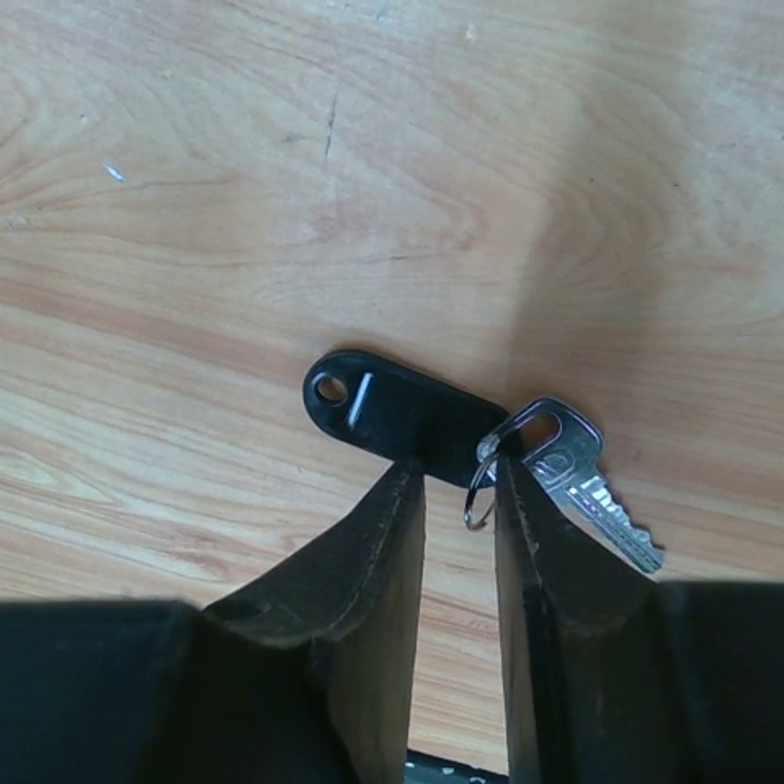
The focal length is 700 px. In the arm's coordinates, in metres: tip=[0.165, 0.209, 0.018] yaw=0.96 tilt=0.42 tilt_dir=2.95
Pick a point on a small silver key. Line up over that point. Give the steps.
Small silver key: pixel (561, 461)
Going straight down, the gripper lands at: (437, 459)
Gap right in the image ~ 0.027 m
Gap up in the image ~ 0.002 m
Image right, in the arm's axes = (cos(yaw), sin(yaw)) = (cos(0.96), sin(0.96)) = (0.574, 0.819)
Image up, in the arm's axes = (-sin(yaw), cos(yaw)) = (-0.819, 0.574)
Move = gap right * image right + gap up * image up = 0.027 * (0.574, 0.819) + 0.002 * (-0.819, 0.574) = (0.014, 0.023) m
Goal = tip + move = (0.165, 0.209) + (0.014, 0.023) = (0.179, 0.232) m
Distance to move = sqrt(0.014**2 + 0.023**2) = 0.027 m
Lined up to begin with (within 0.02 m)? 0.027 >= 0.02, so no
